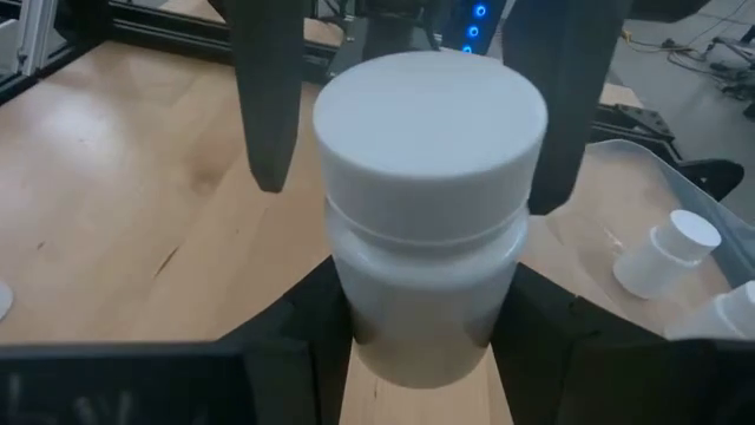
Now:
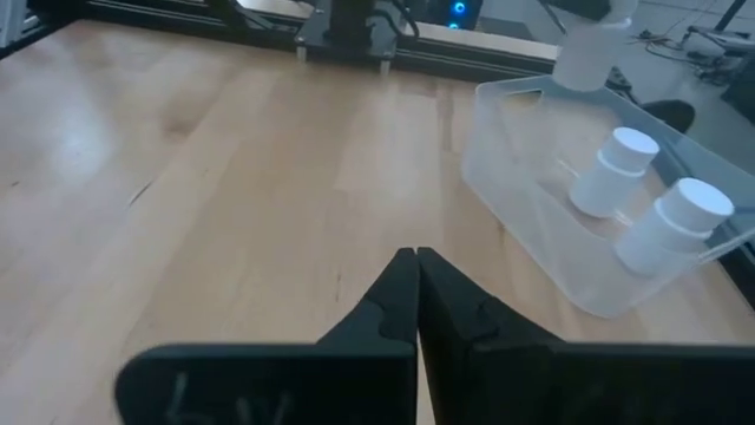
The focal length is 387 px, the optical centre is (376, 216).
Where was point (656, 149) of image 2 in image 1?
[718, 240]
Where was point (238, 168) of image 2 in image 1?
[270, 228]
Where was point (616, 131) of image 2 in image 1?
[674, 215]
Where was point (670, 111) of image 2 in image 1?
[716, 170]
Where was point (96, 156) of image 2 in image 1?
[123, 211]
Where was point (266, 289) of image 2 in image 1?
hidden
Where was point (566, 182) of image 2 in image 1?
[608, 251]
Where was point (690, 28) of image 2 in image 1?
[715, 39]
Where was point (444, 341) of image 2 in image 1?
on the gripper
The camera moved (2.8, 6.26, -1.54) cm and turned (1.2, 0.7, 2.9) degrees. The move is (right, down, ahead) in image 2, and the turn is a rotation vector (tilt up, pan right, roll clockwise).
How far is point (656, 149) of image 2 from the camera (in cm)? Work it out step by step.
Match in image 1: (718, 240)
Lens distortion: small
Corrected for the turn = (718, 240) rotated by (-1.2, -0.7, -2.9) degrees = (711, 231)
Parallax in y = 231 − 149 = 82 px
Pixels from centre = 231 − 216 = 15 px
Depth = (focal length × move down − pixels from centre × move ahead) ÷ parallax = (387 × 6.26 − 15 × (-1.54)) ÷ 82 = (2422.62 − (-23.1)) ÷ 82 = 2445.72 ÷ 82 = 29.8 cm
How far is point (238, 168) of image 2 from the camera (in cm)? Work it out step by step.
Match in image 1: (270, 228)
Lens distortion: small
Corrected for the turn = (270, 228) rotated by (-1.2, -0.7, -2.9) degrees = (266, 242)
Parallax in y = 242 − 168 = 74 px
Pixels from centre = 242 − 216 = 26 px
Depth = (focal length × move down − pixels from centre × move ahead) ÷ parallax = (387 × 6.26 − 26 × (-1.54)) ÷ 74 = (2422.62 − (-40.04)) ÷ 74 = 2462.66 ÷ 74 = 33.3 cm
